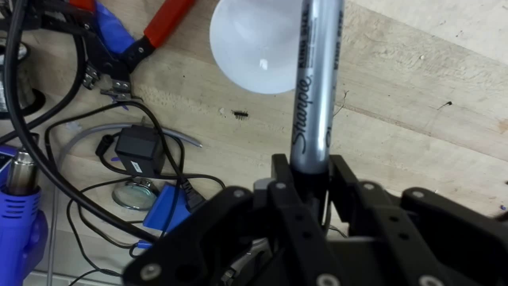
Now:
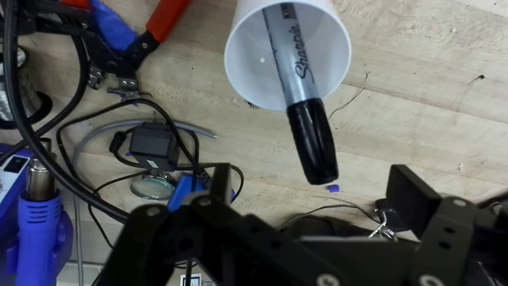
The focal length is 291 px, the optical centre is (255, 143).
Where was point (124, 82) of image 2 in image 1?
[118, 83]
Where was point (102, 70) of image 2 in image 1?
[98, 71]
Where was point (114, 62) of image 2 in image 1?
[110, 63]
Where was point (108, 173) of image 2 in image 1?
[91, 178]
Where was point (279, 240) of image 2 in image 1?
on the gripper
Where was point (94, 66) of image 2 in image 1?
[90, 66]
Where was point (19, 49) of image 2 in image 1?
[21, 44]
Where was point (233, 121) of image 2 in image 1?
[219, 131]
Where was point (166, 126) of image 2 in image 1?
[154, 130]
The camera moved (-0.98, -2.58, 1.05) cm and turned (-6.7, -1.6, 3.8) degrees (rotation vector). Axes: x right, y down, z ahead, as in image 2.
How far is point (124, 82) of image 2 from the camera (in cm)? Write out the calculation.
Same point in image 1: (118, 83)
Lens distortion: small
With the camera's turn undone = (118, 83) rotated by (6.7, 1.6, -3.8) degrees = (119, 57)
Shift in y = 57 − 82 = -25 px
Pixels from centre = 57 − 143 = -86 px
Depth = (focal length × move down − pixels from centre × move ahead) ÷ shift = (291 × (-2.58) − (-86) × 1.05) ÷ (-25) = (-750.78 − (-90.3)) ÷ (-25) = -660.48 ÷ (-25) = 26.4 cm
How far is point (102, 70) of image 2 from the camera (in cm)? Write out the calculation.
Same point in image 1: (98, 71)
Lens distortion: small
With the camera's turn undone = (98, 71) rotated by (6.7, 1.6, -3.8) degrees = (98, 46)
Shift in y = 46 − 70 = -24 px
Pixels from centre = 46 − 143 = -97 px
Depth = (focal length × move down − pixels from centre × move ahead) ÷ shift = (291 × (-2.58) − (-97) × 1.05) ÷ (-24) = (-750.78 − (-101.85)) ÷ (-24) = -648.93 ÷ (-24) = 27.0 cm
